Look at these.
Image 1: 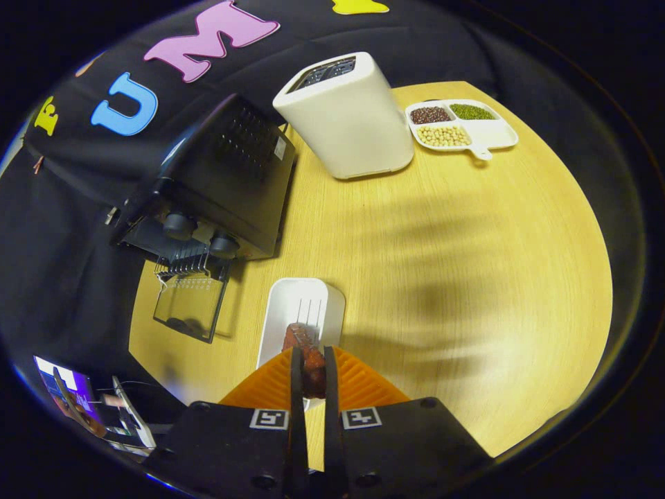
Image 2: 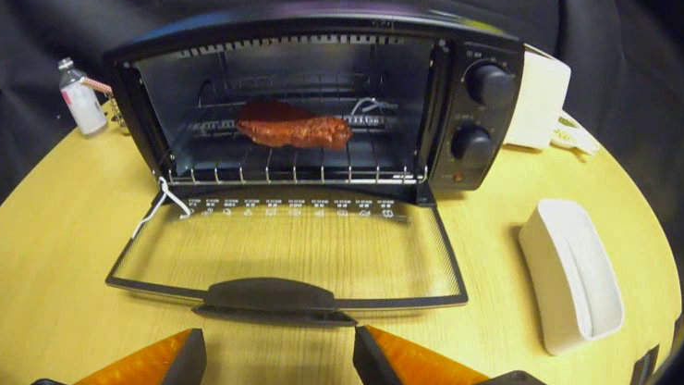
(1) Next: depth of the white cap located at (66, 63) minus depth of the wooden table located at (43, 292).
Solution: 14.2cm
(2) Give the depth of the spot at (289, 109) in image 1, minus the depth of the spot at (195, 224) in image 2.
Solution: -6.6cm
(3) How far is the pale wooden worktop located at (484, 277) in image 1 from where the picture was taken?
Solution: 18.5cm
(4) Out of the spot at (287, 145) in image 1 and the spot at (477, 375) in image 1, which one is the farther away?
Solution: the spot at (287, 145) in image 1
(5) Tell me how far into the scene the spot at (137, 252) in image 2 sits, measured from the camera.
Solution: 23.3cm
